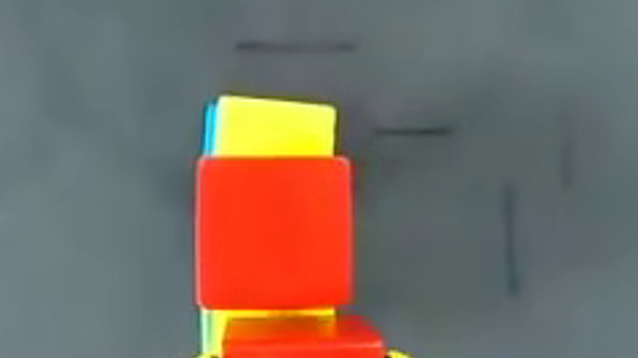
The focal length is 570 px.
Query: How wide is the red cube located at 273,217 from the gripper's point of view?
Result: About 0.029 metres
